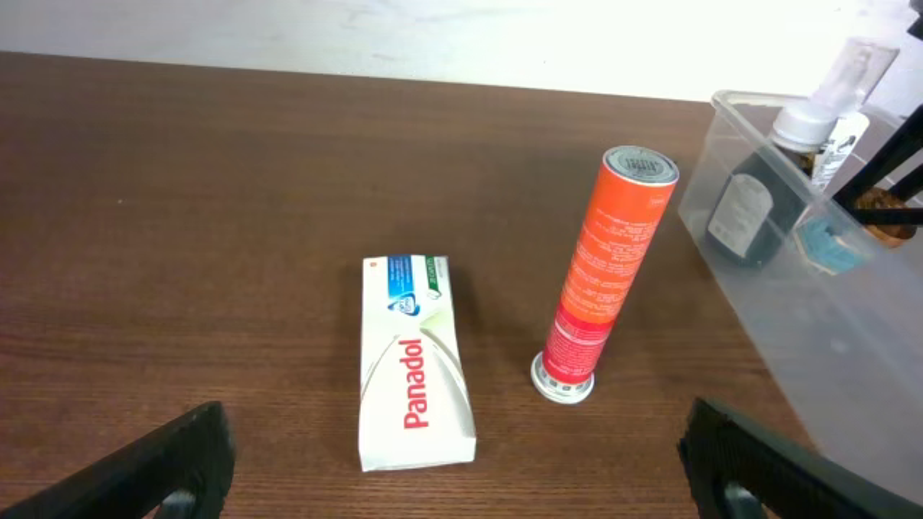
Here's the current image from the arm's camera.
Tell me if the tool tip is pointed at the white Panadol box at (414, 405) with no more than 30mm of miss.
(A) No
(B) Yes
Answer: A
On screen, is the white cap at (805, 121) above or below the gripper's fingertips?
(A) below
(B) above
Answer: B
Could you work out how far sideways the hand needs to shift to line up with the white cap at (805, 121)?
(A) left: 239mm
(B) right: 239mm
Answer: B
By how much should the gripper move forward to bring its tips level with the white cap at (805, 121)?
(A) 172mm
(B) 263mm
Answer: B
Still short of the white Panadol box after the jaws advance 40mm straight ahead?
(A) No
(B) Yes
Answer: B
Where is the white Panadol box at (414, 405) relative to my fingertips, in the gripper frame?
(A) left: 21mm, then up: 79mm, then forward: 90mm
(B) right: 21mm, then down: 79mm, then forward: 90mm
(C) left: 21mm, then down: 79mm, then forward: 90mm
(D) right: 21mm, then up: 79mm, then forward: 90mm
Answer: C
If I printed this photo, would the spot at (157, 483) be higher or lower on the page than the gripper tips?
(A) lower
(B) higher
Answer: A
